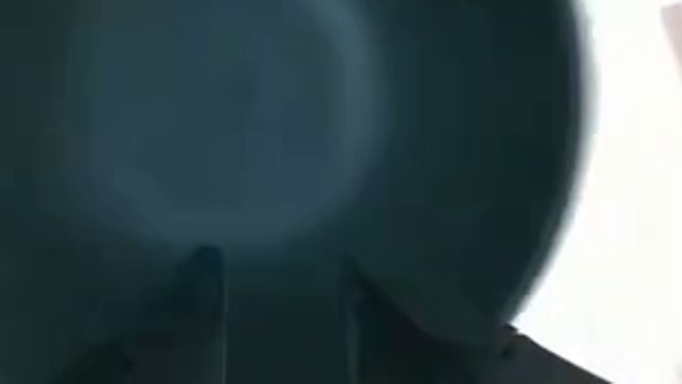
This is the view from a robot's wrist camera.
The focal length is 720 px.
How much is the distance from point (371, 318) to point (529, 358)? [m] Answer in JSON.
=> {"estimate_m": 0.024}
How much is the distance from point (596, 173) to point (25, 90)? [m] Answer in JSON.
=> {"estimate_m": 0.166}
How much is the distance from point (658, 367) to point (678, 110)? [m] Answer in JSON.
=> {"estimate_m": 0.077}
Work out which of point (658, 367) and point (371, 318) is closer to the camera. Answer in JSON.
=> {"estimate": "point (371, 318)"}
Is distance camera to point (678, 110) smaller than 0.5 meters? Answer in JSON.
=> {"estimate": true}
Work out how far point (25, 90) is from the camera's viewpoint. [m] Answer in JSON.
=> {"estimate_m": 0.185}
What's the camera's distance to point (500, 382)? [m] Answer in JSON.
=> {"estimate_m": 0.070}
